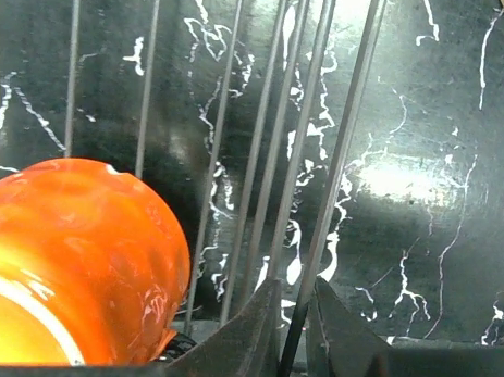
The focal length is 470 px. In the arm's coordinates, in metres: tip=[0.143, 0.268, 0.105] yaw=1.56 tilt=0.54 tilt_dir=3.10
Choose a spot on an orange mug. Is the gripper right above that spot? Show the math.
Orange mug: pixel (56, 255)
Spot straight below the gripper: (290, 206)
Error right in the picture ≈ -0.058 m
Error up in the picture ≈ 0.022 m, ignoring height (the point only appears below the landing spot because of the viewpoint)
Picture right, in the arm's axes = (cos(yaw), sin(yaw)) = (cos(1.56), sin(1.56)) = (0.011, 1.000)
Picture up, in the arm's axes = (-sin(yaw), cos(yaw)) = (-1.000, 0.011)
Move = error right * picture right + error up * picture up = -0.058 * (0.011, 1.000) + 0.022 * (-1.000, 0.011) = (-0.023, -0.058) m
Target = tip + move = (0.143, 0.268) + (-0.023, -0.058) = (0.120, 0.210) m
Distance to move = sqrt((-0.023)^2 + (-0.058)^2) = 0.062 m
Lined up (within 0.02 m)? 0.062 >= 0.02, so no
